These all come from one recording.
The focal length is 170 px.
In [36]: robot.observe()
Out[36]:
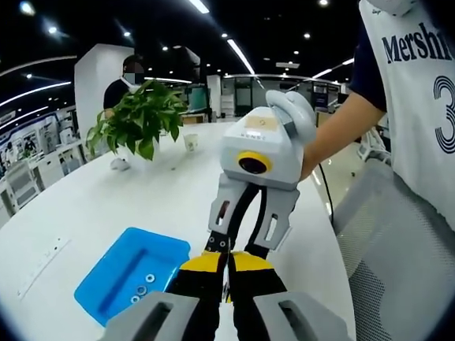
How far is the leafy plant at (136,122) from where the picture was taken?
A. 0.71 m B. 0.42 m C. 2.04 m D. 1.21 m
B. 0.42 m
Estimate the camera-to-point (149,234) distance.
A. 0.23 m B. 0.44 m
A. 0.23 m
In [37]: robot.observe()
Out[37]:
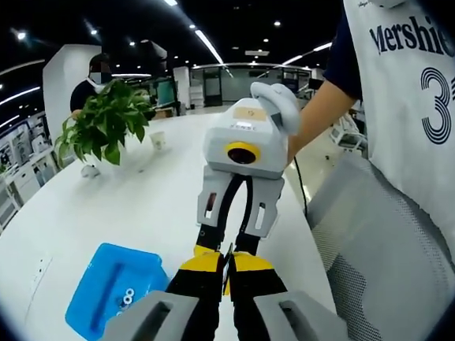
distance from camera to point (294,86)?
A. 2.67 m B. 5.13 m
B. 5.13 m
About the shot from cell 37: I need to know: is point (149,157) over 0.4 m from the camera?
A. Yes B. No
A. Yes
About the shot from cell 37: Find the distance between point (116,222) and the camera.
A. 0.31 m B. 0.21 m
A. 0.31 m
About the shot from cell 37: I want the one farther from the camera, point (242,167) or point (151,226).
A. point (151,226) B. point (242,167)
A. point (151,226)
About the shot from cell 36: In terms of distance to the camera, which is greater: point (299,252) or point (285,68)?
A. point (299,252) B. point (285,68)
B. point (285,68)
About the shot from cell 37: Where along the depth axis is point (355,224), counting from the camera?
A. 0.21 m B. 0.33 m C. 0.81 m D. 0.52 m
A. 0.21 m
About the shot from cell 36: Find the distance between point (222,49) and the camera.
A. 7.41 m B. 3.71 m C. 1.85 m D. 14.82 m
B. 3.71 m
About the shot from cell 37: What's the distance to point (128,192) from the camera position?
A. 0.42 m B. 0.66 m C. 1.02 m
A. 0.42 m
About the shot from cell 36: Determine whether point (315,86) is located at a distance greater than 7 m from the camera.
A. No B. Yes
A. No
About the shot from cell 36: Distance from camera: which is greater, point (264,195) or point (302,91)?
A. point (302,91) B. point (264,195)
A. point (302,91)
